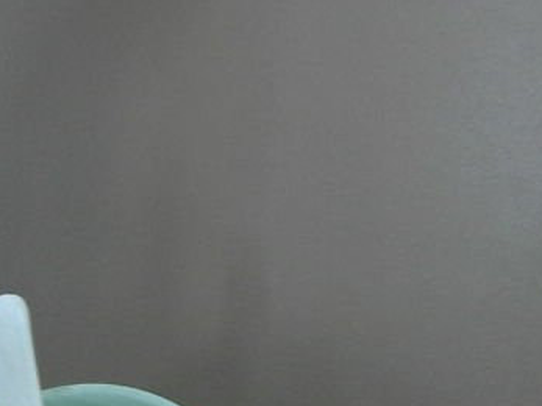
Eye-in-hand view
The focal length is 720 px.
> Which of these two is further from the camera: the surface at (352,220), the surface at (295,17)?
The surface at (295,17)
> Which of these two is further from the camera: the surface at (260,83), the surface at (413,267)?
The surface at (260,83)
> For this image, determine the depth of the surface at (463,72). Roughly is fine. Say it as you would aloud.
Thirty-six centimetres
